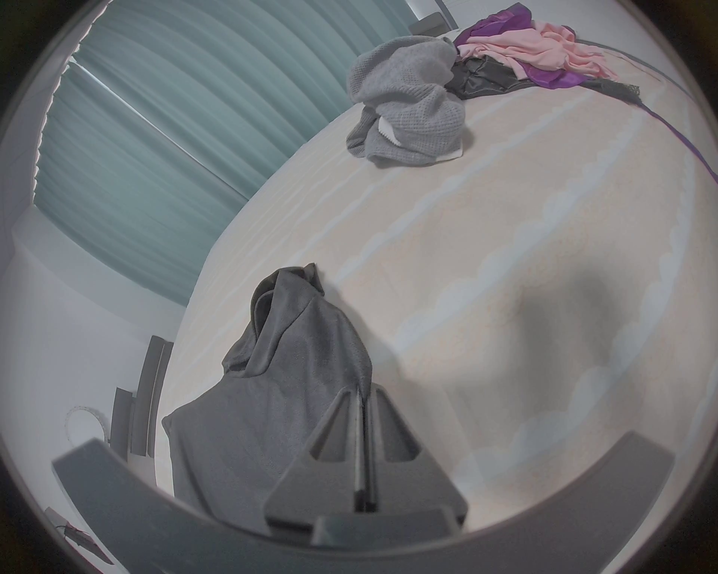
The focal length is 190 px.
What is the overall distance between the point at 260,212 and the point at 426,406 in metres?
0.611

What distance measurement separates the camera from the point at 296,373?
4.91 inches

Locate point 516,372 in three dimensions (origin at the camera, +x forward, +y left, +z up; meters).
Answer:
(0.066, -0.069, -0.037)

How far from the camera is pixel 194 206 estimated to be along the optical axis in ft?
3.768

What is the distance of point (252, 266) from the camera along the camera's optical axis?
0.312 m

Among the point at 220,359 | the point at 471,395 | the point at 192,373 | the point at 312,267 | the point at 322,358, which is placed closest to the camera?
the point at 471,395

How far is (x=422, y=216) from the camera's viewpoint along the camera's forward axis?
137mm

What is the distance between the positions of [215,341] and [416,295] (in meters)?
0.336

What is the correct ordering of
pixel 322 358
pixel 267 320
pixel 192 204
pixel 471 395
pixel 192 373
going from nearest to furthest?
pixel 471 395 → pixel 322 358 → pixel 267 320 → pixel 192 373 → pixel 192 204

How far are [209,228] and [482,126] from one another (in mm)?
1843

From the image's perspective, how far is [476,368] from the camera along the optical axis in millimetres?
77

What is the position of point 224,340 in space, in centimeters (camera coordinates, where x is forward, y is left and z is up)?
(25.1, 20.2, -8.0)

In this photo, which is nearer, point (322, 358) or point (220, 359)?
point (322, 358)

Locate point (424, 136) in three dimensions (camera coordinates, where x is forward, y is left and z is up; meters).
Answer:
(0.135, -0.056, 0.130)

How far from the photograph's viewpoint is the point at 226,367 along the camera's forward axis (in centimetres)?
17.9

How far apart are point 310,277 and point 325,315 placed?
0.163 ft

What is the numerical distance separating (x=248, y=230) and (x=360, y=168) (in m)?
0.405

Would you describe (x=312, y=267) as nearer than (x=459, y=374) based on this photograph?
No

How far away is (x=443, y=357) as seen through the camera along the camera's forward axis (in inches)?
3.46

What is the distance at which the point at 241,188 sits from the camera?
1180mm

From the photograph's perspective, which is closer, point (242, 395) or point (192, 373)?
point (242, 395)

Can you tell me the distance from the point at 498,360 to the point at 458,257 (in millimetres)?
61

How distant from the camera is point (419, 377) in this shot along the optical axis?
9.0 centimetres
